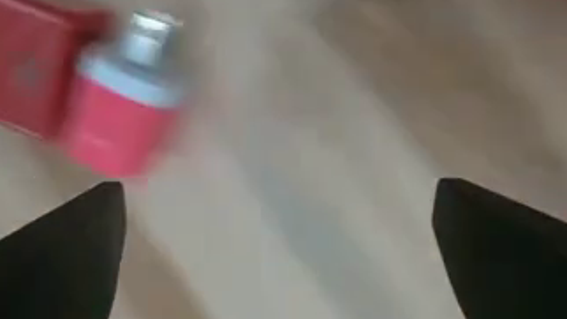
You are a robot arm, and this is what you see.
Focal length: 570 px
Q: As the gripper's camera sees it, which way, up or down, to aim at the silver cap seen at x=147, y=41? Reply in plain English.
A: I'd say up.
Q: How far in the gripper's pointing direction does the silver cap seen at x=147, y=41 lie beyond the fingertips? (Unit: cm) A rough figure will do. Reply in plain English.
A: Around 8 cm forward.
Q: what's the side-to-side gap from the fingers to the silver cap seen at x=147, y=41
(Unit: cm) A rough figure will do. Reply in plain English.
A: Probably 4 cm left.
